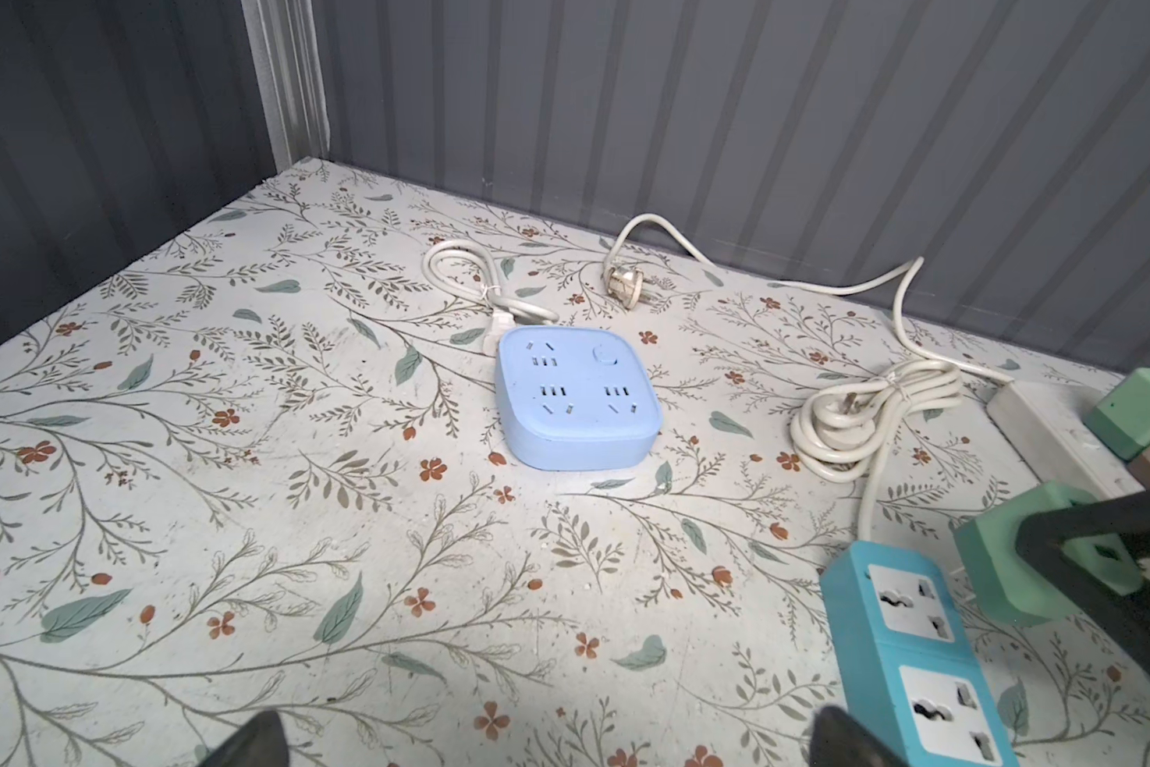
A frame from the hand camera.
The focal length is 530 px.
If this photo were turned upside down, which would then appear higher in it: the long white power strip @ (1038, 411) or the blue power strip @ (913, 675)?
Answer:
The blue power strip.
In a per-half count of items, which half's total, left or right, does the long white power strip @ (1038, 411) not add to?
Answer:
Left.
If someone accidentally deleted half the image and the long white power strip @ (1038, 411) vanished, which half went, right or left?
Answer:
Right.
In a horizontally flipped copy of this image, which side of the blue power strip @ (913, 675) would the light-blue square socket block @ (580, 408) be on, left or right?
Answer:
Right.
After rotating the image 360 degrees, is the light-blue square socket block @ (580, 408) on the left or right of the blue power strip @ (913, 675)?
Answer:
Left.
